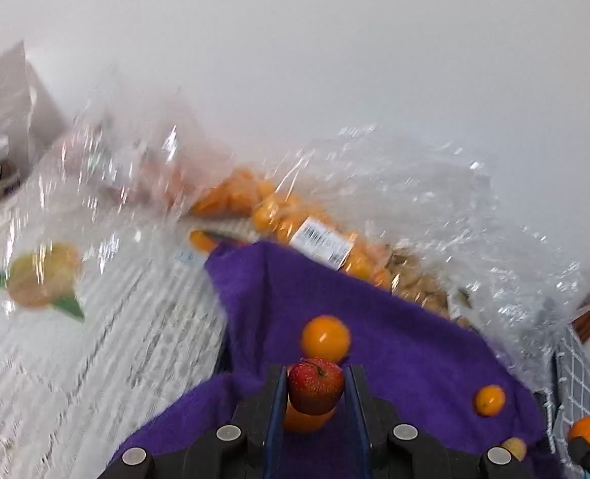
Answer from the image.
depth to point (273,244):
9.9 inches
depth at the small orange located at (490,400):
8.7 inches
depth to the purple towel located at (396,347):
10.4 inches
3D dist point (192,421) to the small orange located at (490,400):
10.4 inches
